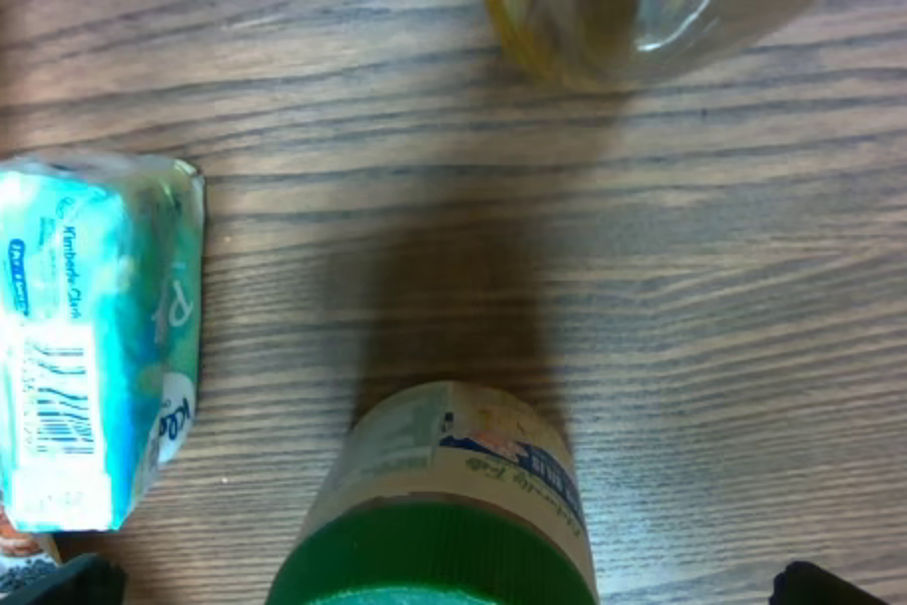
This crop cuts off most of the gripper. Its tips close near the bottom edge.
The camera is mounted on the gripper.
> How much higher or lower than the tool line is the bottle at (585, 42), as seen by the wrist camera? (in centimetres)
Up by 8 centimeters.
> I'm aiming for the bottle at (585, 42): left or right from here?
Right.
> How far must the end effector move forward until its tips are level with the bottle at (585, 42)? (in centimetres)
About 9 centimeters.
